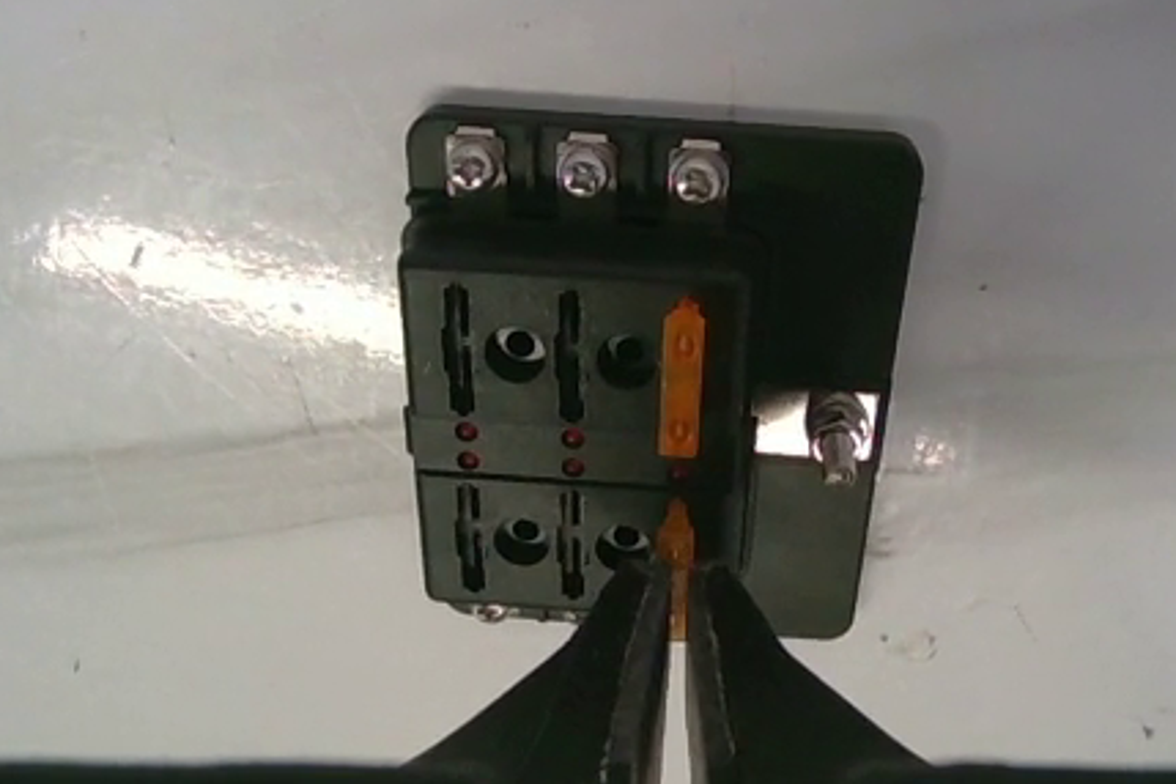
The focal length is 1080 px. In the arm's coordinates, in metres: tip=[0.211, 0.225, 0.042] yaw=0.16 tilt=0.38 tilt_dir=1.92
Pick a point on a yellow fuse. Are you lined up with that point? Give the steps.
Yellow fuse: at (683, 324)
Where the gripper would land: (662, 549)
Error right in the image: about 0.004 m
Error up in the image: about 0.035 m
Image right, in the arm's axes = (cos(yaw), sin(yaw)) = (cos(0.16), sin(0.16)) = (0.987, 0.159)
Image up, in the arm's axes = (-sin(yaw), cos(yaw)) = (-0.159, 0.987)
Move = error right * image right + error up * image up = 0.004 * (0.987, 0.159) + 0.035 * (-0.159, 0.987) = (-0.002, 0.035) m
Goal = tip + move = (0.211, 0.225) + (-0.002, 0.035) = (0.209, 0.260) m
Distance to move = sqrt((-0.002)^2 + 0.035^2) = 0.035 m
Lined up (within 0.02 m)? 0.035 >= 0.02, so no
